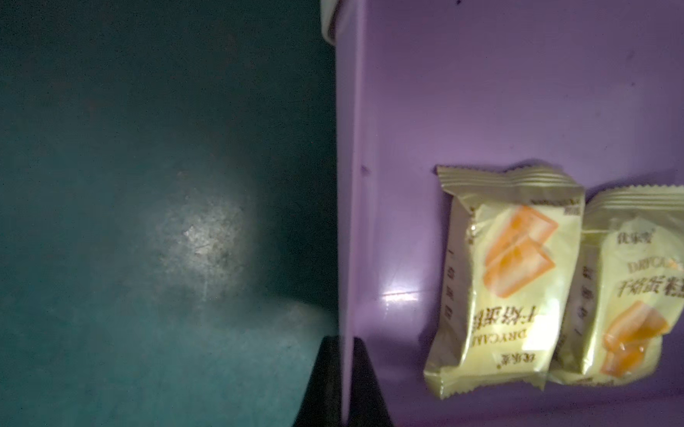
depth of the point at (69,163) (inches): 3.4
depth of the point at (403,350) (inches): 4.4
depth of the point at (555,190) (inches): 3.9
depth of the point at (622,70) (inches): 4.1
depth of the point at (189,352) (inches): 4.4
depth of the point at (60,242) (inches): 3.6
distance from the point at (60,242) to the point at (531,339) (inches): 6.8
